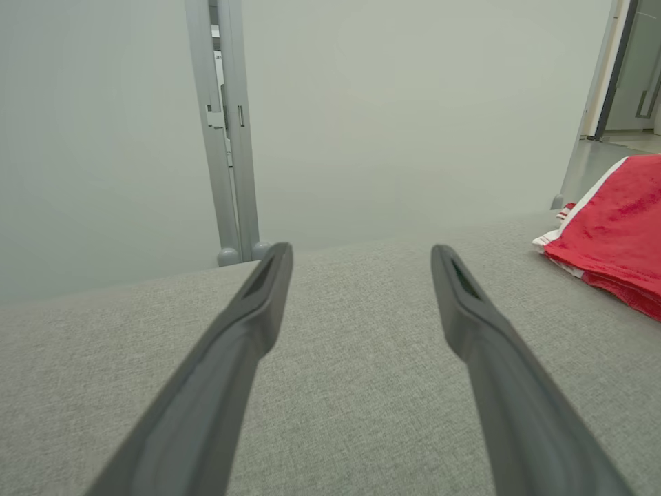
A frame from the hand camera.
Tell me how far into the scene pixel (172, 150) sits, measured from the camera. In m, please. Answer in JSON. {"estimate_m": 0.567}
Need to know how much deeper pixel (630, 127) is than pixel (532, 374). In m, please. Answer in JSON. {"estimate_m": 3.423}
Distance of pixel (288, 165) from the lens? In m, please. Answer in JSON. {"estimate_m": 0.652}
What's the depth of pixel (479, 35) in this frame? In m, please. Answer in JSON. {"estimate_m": 0.681}
What's the camera's distance to pixel (286, 116)? In m, please. Answer in JSON. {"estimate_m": 0.610}
Could you estimate how far pixel (56, 38) is from the camera? In m, please. Answer in JSON. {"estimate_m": 0.451}
